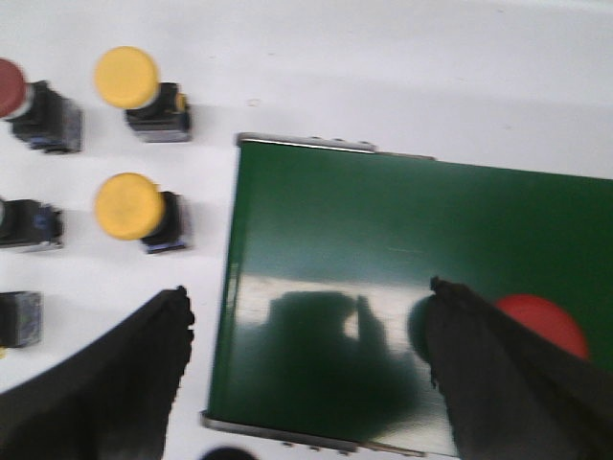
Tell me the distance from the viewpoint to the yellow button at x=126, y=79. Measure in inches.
10.6 in
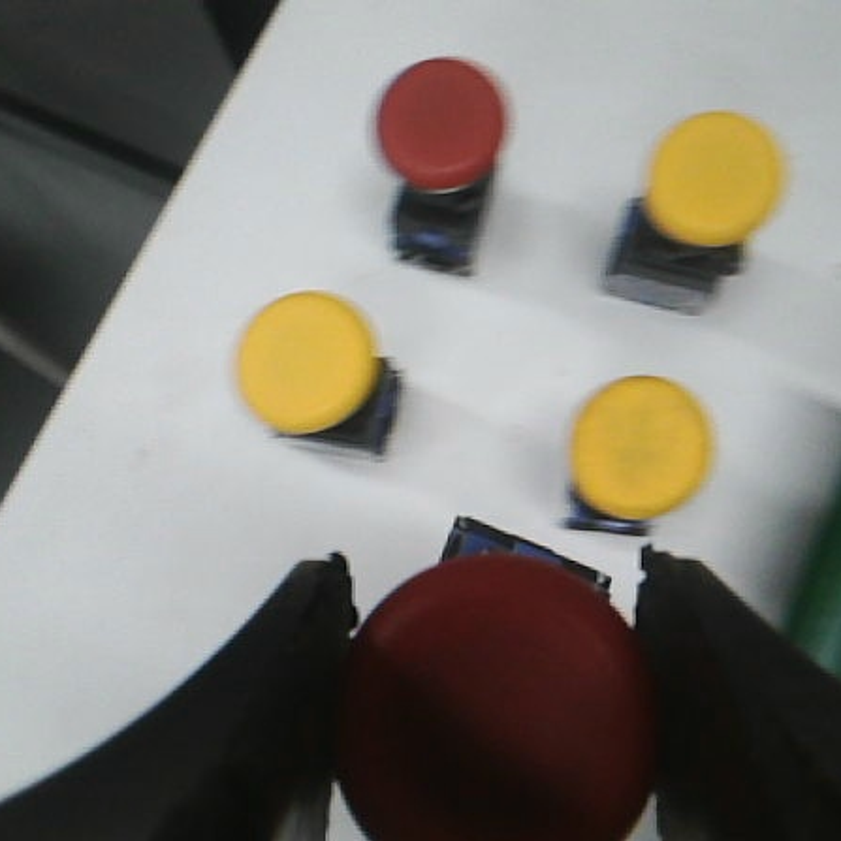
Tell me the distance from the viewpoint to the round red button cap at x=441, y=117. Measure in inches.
10.0 in
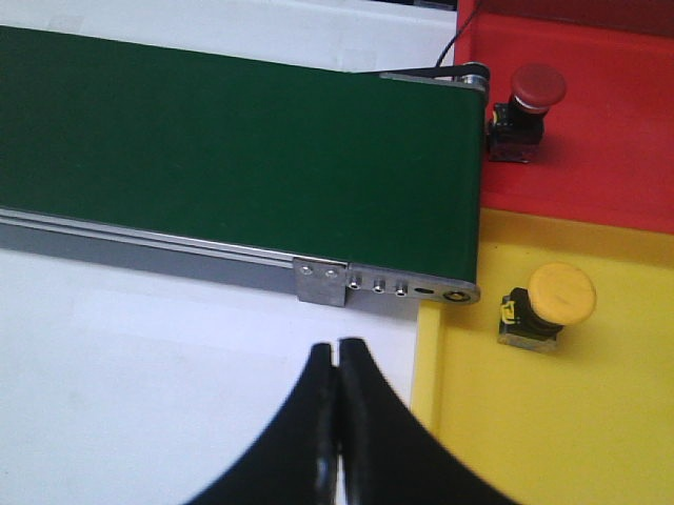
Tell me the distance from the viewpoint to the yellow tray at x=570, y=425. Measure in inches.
13.2 in
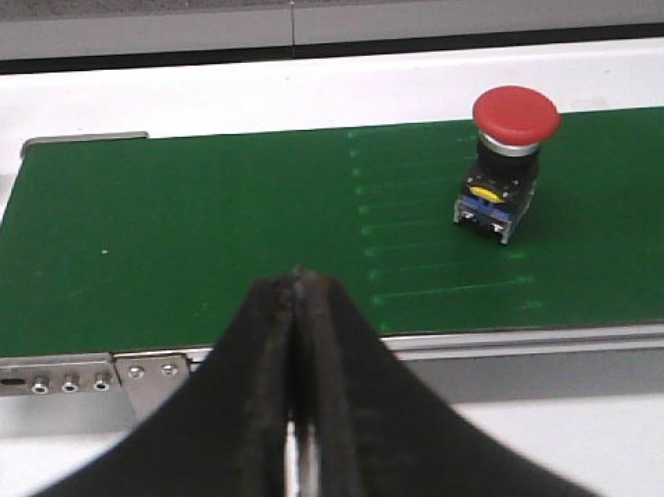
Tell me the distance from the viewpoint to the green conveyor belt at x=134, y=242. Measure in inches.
14.5 in
